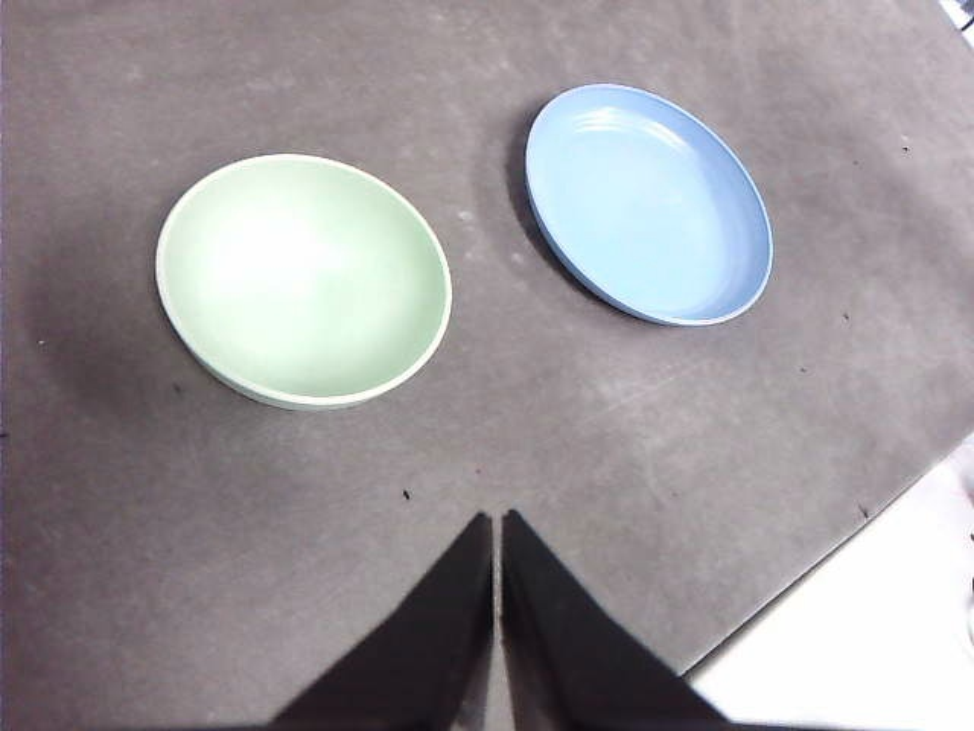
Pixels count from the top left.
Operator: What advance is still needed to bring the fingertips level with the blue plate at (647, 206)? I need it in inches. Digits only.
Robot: 16.6
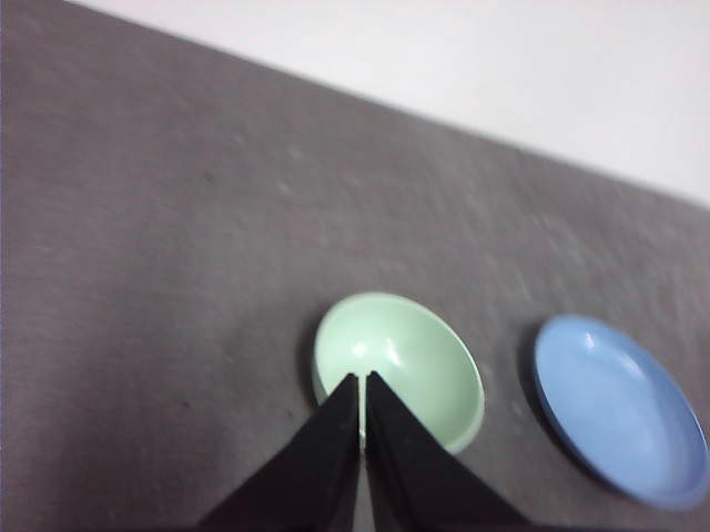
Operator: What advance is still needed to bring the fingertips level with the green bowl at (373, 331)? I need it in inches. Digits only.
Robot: 10.6
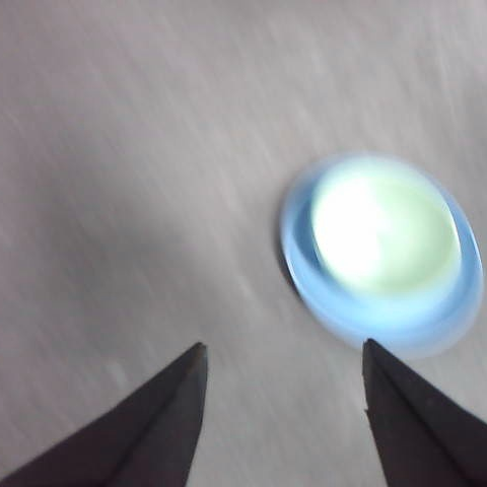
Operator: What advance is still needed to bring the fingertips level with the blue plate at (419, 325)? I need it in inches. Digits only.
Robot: 10.9
